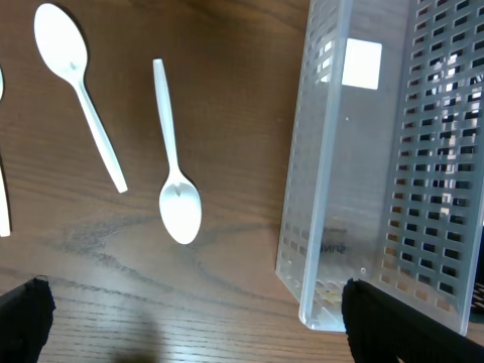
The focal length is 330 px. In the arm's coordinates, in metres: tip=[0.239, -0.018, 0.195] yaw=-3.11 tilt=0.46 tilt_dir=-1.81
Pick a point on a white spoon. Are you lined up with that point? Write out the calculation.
White spoon: at (182, 211)
Where the gripper would land: (163, 216)
Error right in the picture: about 0.016 m
Error up in the picture: about 0.005 m
Picture right, in the arm's axes = (cos(yaw), sin(yaw)) = (cos(-3.11), sin(-3.11)) = (-1.000, -0.032)
Picture up, in the arm's axes = (-sin(yaw), cos(yaw)) = (0.032, -1.000)
Move = error right * picture right + error up * picture up = 0.016 * (-1.000, -0.032) + 0.005 * (0.032, -1.000) = (-0.016, -0.006) m
Goal = tip + move = (0.239, -0.018) + (-0.016, -0.006) = (0.223, -0.024) m
Distance to move = sqrt((-0.016)^2 + (-0.006)^2) = 0.017 m
Lined up (within 0.02 m)? 0.017 < 0.02, so yes
